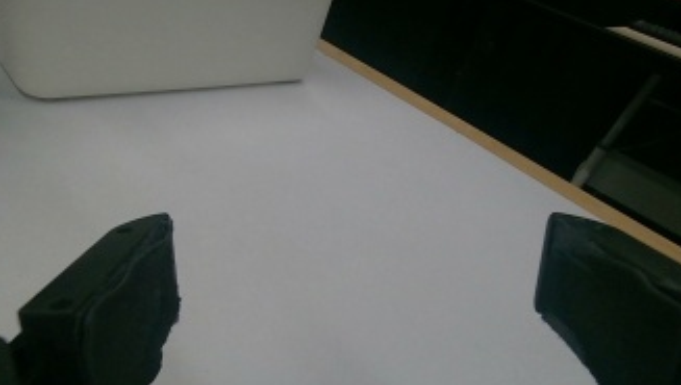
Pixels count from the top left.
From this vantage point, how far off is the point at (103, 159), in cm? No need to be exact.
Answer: 27 cm
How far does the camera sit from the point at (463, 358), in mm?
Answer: 231 mm
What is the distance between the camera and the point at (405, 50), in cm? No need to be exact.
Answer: 163 cm
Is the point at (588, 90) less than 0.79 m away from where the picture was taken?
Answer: no
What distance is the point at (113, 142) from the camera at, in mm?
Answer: 293 mm
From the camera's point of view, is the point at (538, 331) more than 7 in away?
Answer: yes
